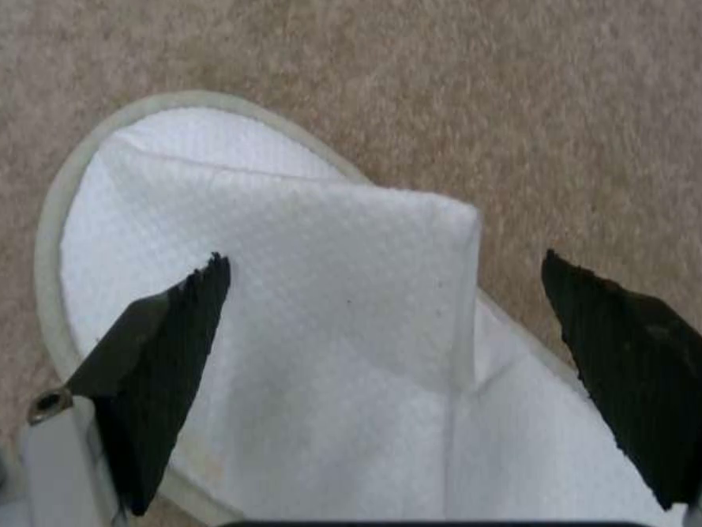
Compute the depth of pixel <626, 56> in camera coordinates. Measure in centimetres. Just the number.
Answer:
24.0
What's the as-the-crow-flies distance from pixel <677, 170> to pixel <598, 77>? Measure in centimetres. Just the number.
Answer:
5.9
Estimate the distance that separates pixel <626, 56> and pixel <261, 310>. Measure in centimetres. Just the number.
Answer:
25.6
